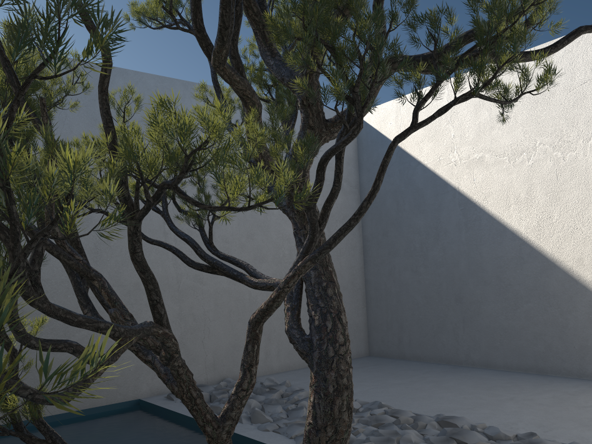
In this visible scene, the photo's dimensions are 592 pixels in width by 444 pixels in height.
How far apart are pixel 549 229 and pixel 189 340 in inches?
126

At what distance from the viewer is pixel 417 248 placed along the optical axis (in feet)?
18.6

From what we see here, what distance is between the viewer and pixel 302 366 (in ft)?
18.2

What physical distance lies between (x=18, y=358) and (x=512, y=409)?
12.2ft

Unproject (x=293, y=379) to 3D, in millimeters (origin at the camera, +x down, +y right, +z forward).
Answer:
(1437, -23, 4943)

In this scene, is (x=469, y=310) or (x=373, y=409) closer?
(x=373, y=409)

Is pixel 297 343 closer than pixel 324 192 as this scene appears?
Yes

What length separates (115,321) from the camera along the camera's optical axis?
1.42m

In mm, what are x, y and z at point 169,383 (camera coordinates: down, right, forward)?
(481, -379, 1618)

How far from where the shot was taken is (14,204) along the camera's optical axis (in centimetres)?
64

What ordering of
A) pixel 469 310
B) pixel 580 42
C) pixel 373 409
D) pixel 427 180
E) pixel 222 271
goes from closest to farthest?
pixel 222 271 < pixel 373 409 < pixel 580 42 < pixel 469 310 < pixel 427 180

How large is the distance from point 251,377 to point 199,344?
11.0 feet

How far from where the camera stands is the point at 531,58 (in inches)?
67.4

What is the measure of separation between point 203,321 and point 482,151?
2969 millimetres

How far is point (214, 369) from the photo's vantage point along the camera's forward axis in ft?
16.2

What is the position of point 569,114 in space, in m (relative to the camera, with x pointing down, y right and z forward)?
(-0.86, 2.19, 4.49)

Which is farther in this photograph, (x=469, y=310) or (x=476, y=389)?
(x=469, y=310)

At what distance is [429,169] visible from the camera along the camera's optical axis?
5573 millimetres

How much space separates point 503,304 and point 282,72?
3.70 m

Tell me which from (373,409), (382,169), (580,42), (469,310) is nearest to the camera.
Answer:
(382,169)

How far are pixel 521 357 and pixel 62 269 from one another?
3870 millimetres

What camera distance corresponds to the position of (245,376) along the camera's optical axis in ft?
5.47

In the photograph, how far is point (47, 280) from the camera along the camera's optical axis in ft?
13.7
